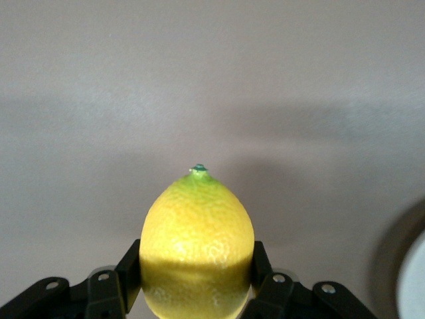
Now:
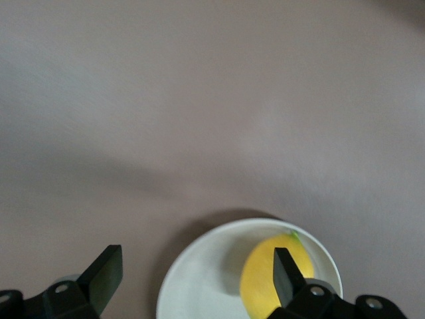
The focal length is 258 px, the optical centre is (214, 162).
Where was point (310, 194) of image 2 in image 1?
out of view
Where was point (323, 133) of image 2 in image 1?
out of view
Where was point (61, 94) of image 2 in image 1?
[239, 131]
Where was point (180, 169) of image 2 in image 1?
[377, 166]
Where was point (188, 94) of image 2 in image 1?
[368, 84]
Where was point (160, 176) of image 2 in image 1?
[358, 180]
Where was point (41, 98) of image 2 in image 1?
[222, 141]
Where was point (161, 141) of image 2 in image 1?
[350, 144]
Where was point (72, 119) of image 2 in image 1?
[256, 152]
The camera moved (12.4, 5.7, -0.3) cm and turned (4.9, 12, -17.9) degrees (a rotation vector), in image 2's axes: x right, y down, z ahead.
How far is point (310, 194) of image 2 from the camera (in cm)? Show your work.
Match in image 1: out of view, so can't triangulate
Depth ≈ 28.5 cm
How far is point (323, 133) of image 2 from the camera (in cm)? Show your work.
Match in image 1: out of view, so can't triangulate
Depth ≈ 28.1 cm
